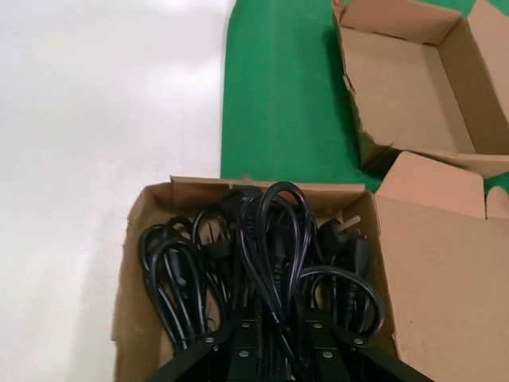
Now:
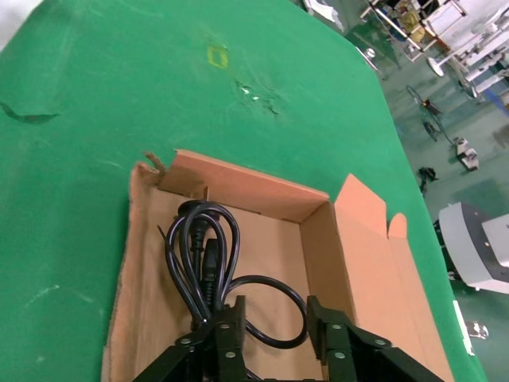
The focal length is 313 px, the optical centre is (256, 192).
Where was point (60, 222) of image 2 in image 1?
[296, 43]
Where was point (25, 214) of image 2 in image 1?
[280, 39]
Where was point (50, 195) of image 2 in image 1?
[287, 31]
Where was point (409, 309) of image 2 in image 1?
out of view
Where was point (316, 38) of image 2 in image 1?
out of view
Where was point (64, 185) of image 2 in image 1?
[291, 27]
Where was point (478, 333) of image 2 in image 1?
out of view
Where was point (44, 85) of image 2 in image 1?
out of view
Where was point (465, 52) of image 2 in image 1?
out of view
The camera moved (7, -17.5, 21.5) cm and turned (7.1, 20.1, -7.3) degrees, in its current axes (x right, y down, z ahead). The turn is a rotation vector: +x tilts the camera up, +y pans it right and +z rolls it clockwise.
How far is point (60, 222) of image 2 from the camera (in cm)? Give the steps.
Same point in image 1: (296, 43)
Lens distortion: small
With the camera's turn undone = (296, 43) rotated by (-7.1, -20.1, 7.3) degrees = (201, 87)
Parallax in x = 201 - 60 = 141 px
Pixels from centre = 201 - 256 = -55 px
Depth = (focal length × move right - pixels from centre × move ahead) / parallax = (313 × 7 - (-55) × 21.5) / 141 = (2191 - (-1182.5)) / 141 = 3373.5 / 141 = 23.9 cm
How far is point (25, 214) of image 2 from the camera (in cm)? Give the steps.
Same point in image 1: (280, 39)
Lens distortion: small
With the camera's turn undone = (280, 39) rotated by (-7.1, -20.1, 7.3) degrees = (187, 79)
Parallax in x = 187 - 25 = 162 px
Pixels from centre = 187 - 256 = -69 px
Depth = (focal length × move right - pixels from centre × move ahead) / parallax = (313 × 7 - (-69) × 21.5) / 162 = (2191 - (-1483.5)) / 162 = 3674.5 / 162 = 22.7 cm
